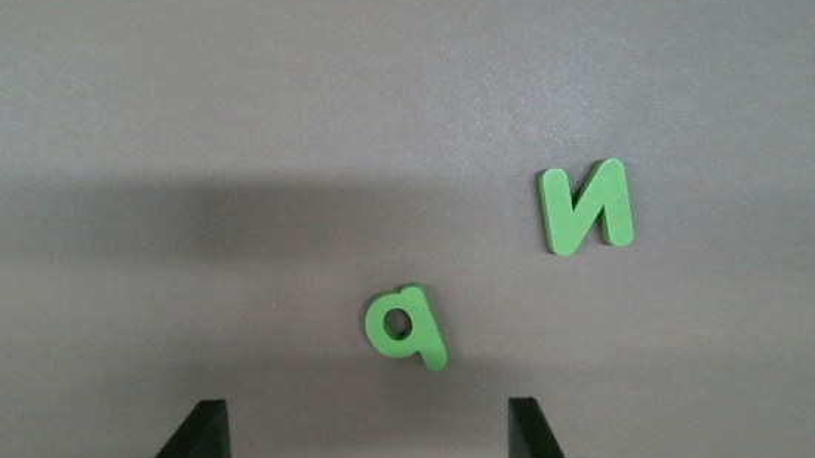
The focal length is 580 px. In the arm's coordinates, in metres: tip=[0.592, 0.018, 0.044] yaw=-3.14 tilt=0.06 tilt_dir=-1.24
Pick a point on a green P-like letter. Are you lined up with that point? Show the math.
Green P-like letter: pixel (421, 338)
Where the gripper would land: (378, 360)
Gap right in the picture ≈ 0.016 m
Gap up in the picture ≈ 0.010 m
Picture right, in the arm's axes = (cos(yaw), sin(yaw)) = (cos(-3.14), sin(-3.14)) = (-1.000, -0.002)
Picture up, in the arm's axes = (-sin(yaw), cos(yaw)) = (0.002, -1.000)
Move = gap right * picture right + gap up * picture up = 0.016 * (-1.000, -0.002) + 0.010 * (0.002, -1.000) = (-0.016, -0.010) m
New position = tip + move = (0.592, 0.018) + (-0.016, -0.010) = (0.576, 0.008) m
Distance to move = sqrt((-0.016)^2 + (-0.010)^2) = 0.019 m
Lined up (within 0.02 m)? 0.019 < 0.02, so yes
